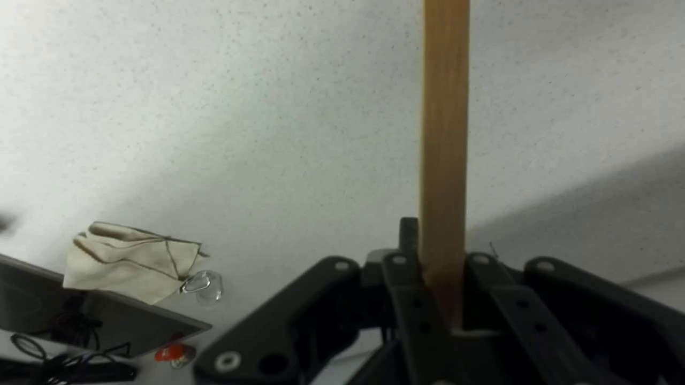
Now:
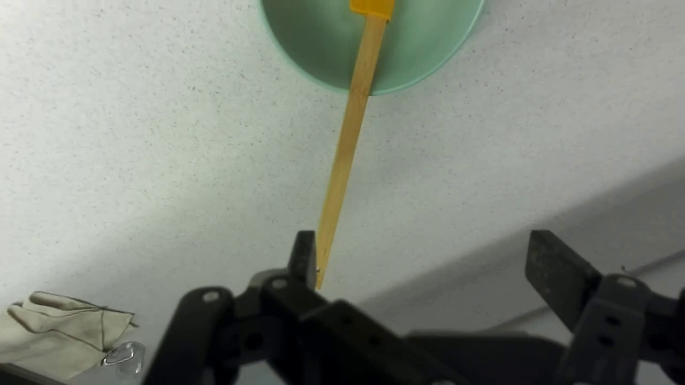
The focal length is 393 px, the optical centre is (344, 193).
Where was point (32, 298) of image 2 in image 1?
[92, 229]
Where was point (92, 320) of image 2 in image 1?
[159, 250]
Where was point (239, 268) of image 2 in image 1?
[307, 194]
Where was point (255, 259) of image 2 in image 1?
[324, 182]
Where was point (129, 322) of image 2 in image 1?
[198, 252]
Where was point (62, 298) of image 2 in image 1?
[123, 228]
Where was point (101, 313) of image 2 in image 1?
[166, 244]
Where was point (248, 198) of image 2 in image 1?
[306, 101]
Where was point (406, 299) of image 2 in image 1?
[524, 228]
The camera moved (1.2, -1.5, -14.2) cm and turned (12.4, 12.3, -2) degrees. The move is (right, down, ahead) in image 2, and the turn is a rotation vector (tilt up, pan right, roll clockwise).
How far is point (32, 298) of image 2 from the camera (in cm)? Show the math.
In image 1: (92, 229)
Lens distortion: small
Without the rotation = (92, 229) rotated by (-12.4, -12.3, 2) degrees = (-69, 322)
Parallax in x = -69 - 32 = -101 px
Pixels from centre = -69 - 344 = -413 px
Depth = (focal length * move right - pixels from centre * move ahead) / parallax = (393 * 1.2 - (-413) * (-14.2)) / (-101) = (471.6 - 5864.6) / (-101) = -5393 / (-101) = 53.4 cm
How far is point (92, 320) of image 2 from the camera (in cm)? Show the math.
In image 1: (159, 250)
Lens distortion: small
Without the rotation = (159, 250) rotated by (-12.4, -12.3, 2) degrees = (22, 347)
Parallax in x = 22 - 92 = -70 px
Pixels from centre = 22 - 344 = -322 px
Depth = (focal length * move right - pixels from centre * move ahead) / parallax = (393 * 1.2 - (-322) * (-14.2)) / (-70) = (471.6 - 4572.4) / (-70) = -4100.8 / (-70) = 58.6 cm
